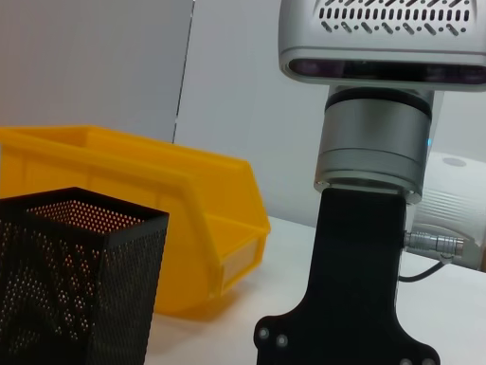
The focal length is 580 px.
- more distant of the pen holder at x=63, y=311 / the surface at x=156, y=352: the surface at x=156, y=352
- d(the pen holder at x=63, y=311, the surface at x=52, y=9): 17.3 inches
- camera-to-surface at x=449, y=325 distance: 22.4 inches
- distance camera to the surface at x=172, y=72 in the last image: 36.0 inches
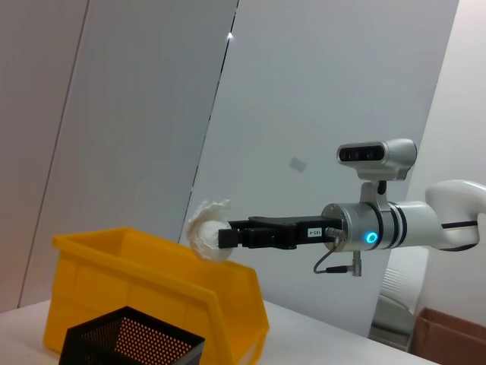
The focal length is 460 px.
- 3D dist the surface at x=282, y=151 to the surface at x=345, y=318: 13.3 inches
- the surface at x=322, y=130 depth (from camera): 34.8 inches
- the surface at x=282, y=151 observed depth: 35.6 inches
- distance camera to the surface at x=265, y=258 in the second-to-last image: 27.0 inches
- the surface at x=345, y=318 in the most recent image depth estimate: 34.3 inches
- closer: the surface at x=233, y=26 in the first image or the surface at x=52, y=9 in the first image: the surface at x=52, y=9 in the first image
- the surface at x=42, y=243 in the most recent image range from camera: 23.2 inches
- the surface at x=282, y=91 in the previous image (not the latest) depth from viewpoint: 35.5 inches
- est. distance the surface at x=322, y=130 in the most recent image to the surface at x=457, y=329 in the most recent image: 89.1 inches
